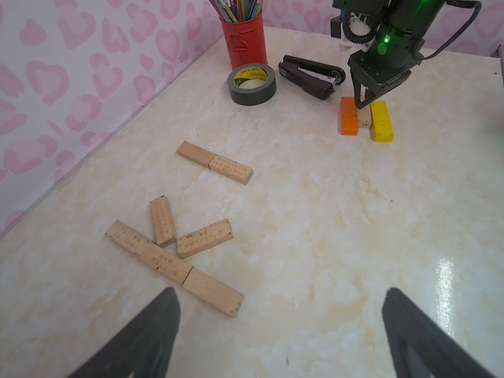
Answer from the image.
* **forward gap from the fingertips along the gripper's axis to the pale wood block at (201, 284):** 13.9 cm
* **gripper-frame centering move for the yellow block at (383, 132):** 17.7 cm to the right / 5.0 cm down
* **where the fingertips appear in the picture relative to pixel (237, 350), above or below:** above
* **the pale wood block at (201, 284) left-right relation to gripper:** left
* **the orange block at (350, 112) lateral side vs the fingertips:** right
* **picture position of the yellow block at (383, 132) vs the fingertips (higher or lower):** higher
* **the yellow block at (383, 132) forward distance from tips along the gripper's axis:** 32.8 cm
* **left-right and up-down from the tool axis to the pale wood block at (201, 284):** 9.8 cm to the left / 17.1 cm down
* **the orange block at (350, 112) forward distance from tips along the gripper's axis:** 37.4 cm
